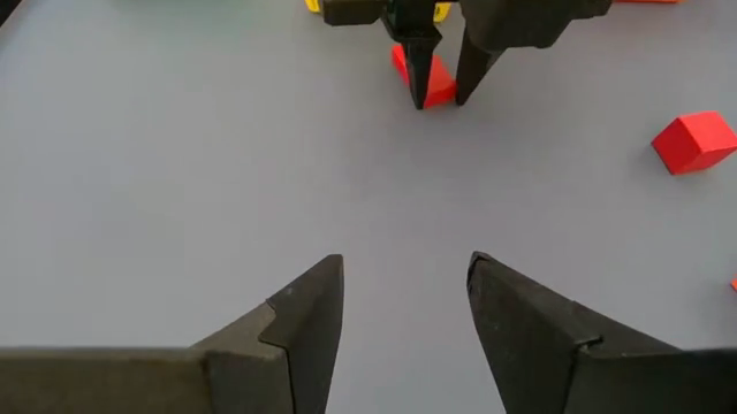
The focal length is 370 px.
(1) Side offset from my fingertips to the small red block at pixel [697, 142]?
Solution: Right: 0.202 m.
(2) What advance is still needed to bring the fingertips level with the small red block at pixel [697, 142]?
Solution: 0.146 m.
